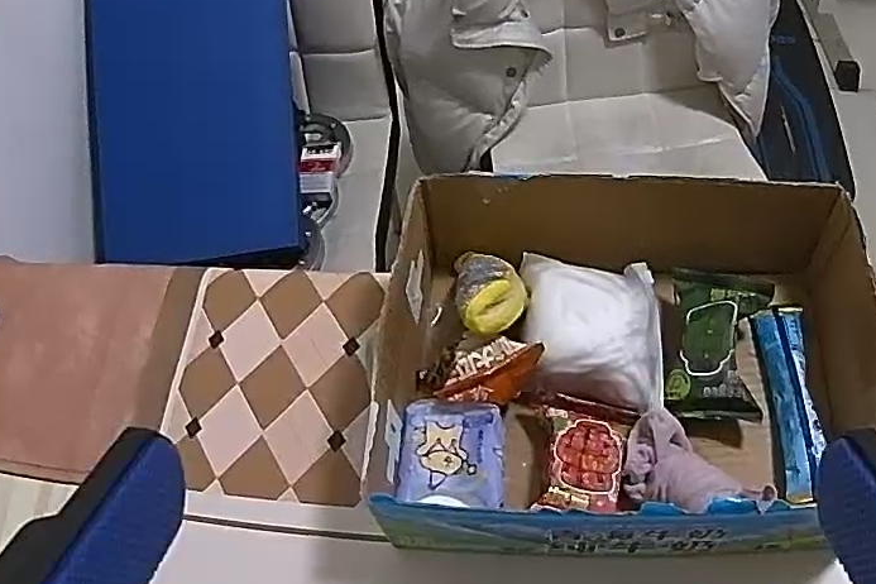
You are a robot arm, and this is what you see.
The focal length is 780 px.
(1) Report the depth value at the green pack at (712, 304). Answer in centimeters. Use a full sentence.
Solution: Seen from the camera, the green pack at (712, 304) lies at a depth of 54.7 cm.
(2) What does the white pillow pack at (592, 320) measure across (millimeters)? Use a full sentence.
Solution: Width-wise, the white pillow pack at (592, 320) comes in at 100 mm.
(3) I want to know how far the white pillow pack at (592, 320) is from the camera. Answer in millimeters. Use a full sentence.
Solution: In camera coordinates, the white pillow pack at (592, 320) has a depth of 533 mm.
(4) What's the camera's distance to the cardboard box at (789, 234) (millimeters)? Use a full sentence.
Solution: Seen from the camera, the cardboard box at (789, 234) lies at a depth of 578 mm.
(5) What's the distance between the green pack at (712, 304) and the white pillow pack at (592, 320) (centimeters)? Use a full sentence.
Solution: The green pack at (712, 304) and the white pillow pack at (592, 320) are 9.1 cm apart.
